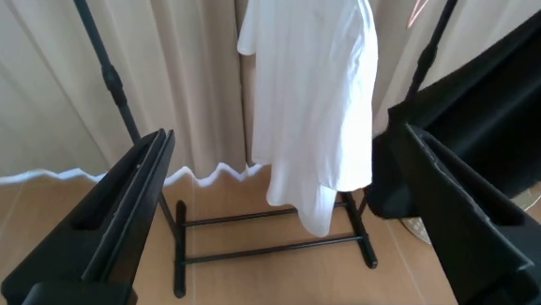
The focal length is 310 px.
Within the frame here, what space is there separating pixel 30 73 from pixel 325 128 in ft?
3.49

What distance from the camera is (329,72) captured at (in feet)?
1.74

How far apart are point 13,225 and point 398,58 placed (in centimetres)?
181.6

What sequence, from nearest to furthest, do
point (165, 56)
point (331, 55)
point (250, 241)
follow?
point (331, 55), point (165, 56), point (250, 241)

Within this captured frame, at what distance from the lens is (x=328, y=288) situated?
3.916ft

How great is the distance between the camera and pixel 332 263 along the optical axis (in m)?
1.26

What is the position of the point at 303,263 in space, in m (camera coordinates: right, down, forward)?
(0.132, 0.449, 1.256)

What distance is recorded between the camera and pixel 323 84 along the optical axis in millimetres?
559

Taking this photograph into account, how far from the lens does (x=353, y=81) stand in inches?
18.61

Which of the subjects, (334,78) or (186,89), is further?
(186,89)

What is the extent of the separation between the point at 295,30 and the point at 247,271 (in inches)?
37.71

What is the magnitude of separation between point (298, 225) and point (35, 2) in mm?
1217

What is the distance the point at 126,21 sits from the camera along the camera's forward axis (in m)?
0.94

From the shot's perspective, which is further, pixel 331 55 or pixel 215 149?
pixel 215 149

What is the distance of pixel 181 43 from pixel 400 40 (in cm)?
80.9

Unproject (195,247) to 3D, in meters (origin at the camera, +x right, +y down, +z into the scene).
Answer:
(-0.318, 0.400, 1.292)

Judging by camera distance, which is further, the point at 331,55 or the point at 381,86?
the point at 381,86

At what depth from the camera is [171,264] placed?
1.24 meters

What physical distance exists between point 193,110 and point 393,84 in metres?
0.85

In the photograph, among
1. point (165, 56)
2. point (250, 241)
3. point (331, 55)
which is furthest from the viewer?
point (250, 241)

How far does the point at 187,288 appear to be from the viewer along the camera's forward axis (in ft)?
3.87

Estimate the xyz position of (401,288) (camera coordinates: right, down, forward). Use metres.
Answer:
(0.505, 0.524, 1.196)

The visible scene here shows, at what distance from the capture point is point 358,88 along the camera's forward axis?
477 millimetres
